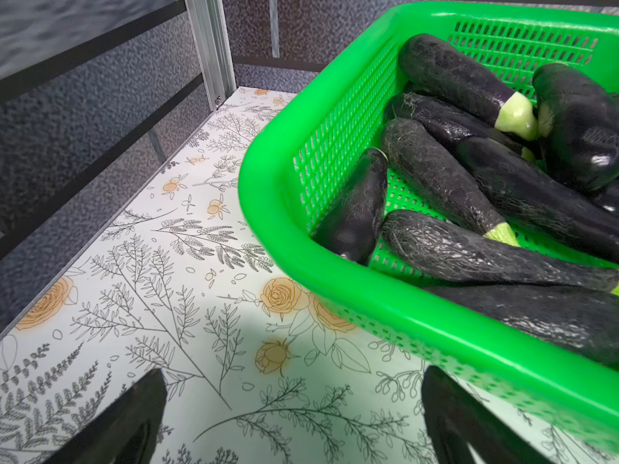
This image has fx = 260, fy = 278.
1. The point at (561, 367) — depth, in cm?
7.5
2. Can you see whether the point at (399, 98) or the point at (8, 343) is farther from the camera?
point at (399, 98)
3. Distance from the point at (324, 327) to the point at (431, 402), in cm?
8.4
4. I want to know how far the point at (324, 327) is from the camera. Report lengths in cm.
17.0
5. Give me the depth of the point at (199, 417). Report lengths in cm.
13.8
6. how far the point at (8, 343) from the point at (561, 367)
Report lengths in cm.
27.7
